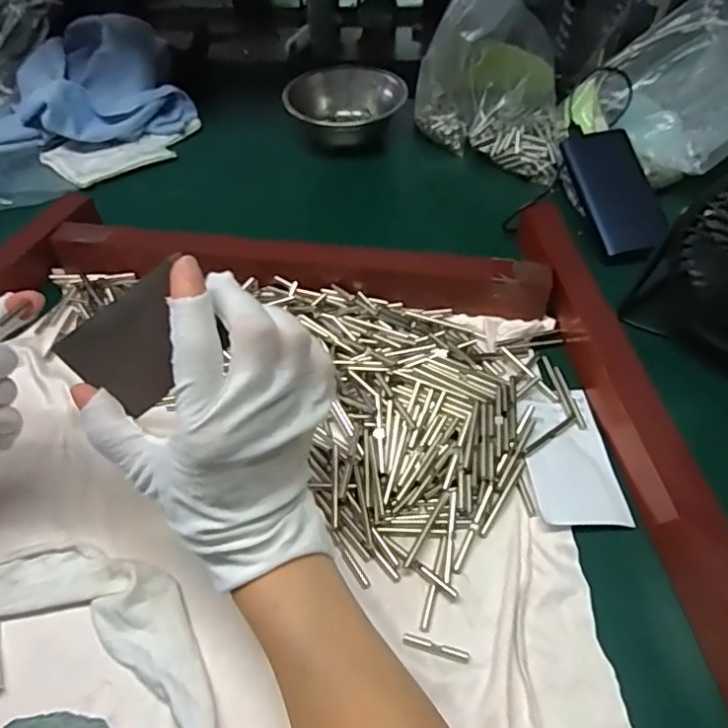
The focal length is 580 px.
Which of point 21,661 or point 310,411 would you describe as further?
point 21,661

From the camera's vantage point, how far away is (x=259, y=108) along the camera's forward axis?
650mm

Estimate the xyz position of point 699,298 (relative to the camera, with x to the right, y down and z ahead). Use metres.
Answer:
(0.250, -0.049, 0.434)

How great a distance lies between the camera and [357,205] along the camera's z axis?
692 millimetres

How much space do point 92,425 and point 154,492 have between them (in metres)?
0.041

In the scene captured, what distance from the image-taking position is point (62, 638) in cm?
30.8

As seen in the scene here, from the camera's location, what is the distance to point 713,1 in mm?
505

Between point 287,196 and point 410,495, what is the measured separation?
17.20 inches

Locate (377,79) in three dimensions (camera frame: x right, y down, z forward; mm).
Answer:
(15, -314, 642)

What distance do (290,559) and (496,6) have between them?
0.497 m

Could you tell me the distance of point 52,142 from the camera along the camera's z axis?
0.616m

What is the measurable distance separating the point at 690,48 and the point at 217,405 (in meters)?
0.546

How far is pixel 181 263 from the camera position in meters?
0.245

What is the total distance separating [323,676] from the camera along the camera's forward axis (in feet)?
0.803

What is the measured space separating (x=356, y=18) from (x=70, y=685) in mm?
802

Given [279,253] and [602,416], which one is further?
[279,253]

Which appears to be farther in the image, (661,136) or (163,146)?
(163,146)

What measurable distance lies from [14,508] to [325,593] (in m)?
0.219

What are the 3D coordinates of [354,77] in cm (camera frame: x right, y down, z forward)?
(-1.0, -31.7, 64.3)

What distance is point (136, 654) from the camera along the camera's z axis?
0.299 m

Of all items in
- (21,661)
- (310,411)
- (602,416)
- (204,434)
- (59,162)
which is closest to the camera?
(204,434)

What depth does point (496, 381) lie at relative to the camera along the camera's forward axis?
15.97 inches

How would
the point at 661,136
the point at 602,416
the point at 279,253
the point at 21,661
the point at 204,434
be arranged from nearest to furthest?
the point at 204,434 < the point at 21,661 < the point at 602,416 < the point at 279,253 < the point at 661,136
